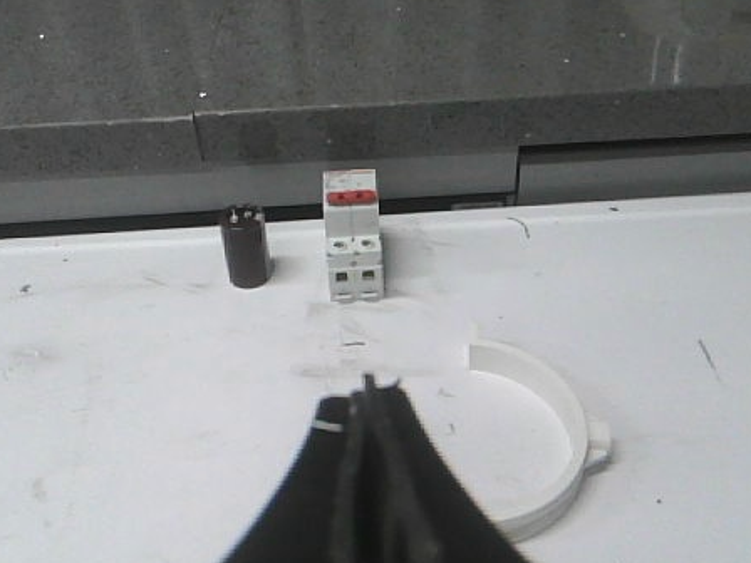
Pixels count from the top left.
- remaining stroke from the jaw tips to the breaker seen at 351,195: 39 cm
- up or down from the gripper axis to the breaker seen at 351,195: Down
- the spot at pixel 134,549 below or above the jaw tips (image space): Below
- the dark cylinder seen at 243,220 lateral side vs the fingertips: Left
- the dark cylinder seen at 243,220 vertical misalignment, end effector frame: Down by 11 cm
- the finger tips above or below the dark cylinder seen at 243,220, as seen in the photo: Below
